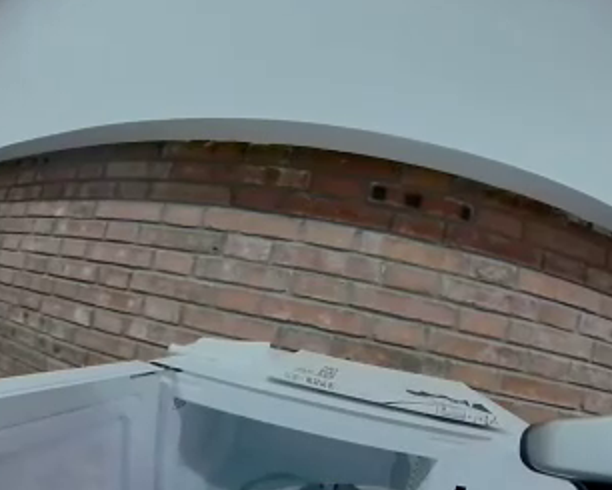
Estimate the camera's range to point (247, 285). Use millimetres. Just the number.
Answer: 666
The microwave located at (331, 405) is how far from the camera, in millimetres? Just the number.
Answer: 243
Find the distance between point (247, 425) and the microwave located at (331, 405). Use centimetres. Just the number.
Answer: 32
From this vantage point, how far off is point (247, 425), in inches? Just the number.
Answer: 19
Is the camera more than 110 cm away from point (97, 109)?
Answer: nope
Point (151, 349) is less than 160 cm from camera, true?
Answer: yep
